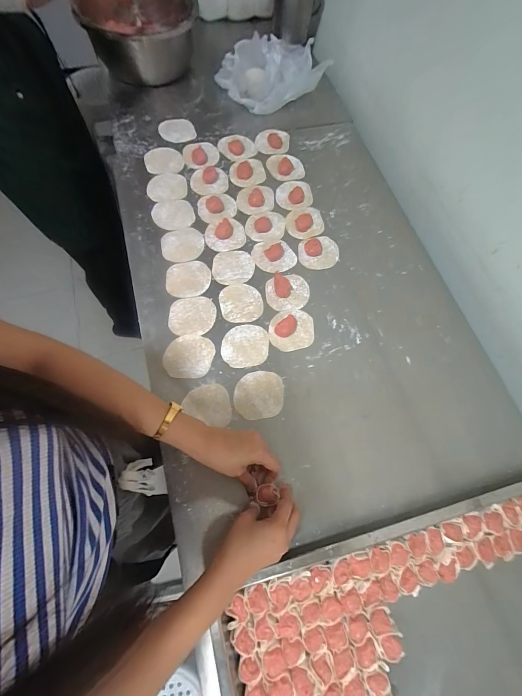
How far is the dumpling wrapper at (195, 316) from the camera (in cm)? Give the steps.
Endpoints: (168, 316), (216, 316)
Actual size ≈ 9.0 cm
Size in the image = 216 - 168 = 48 px
Focal length ≈ 310 px
Depth = focal length × actual size / size in the image = 310 × 9.0 / 48 = 58.1 cm
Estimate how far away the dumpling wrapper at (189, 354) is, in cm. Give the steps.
Endpoints: (162, 357), (214, 357)
Actual size ≈ 9.1 cm
Size in the image = 214 - 162 = 52 px
Depth = focal length × actual size / size in the image = 310 × 9.1 / 52 = 54.2 cm
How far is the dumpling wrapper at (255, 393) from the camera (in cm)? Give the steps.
Endpoints: (233, 396), (284, 396)
Actual size ≈ 8.8 cm
Size in the image = 284 - 233 = 51 px
Depth = focal length × actual size / size in the image = 310 × 8.8 / 51 = 53.5 cm
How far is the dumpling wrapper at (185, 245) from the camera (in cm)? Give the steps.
Endpoints: (160, 245), (204, 245)
Actual size ≈ 9.0 cm
Size in the image = 204 - 160 = 44 px
Depth = focal length × actual size / size in the image = 310 × 9.0 / 44 = 63.4 cm
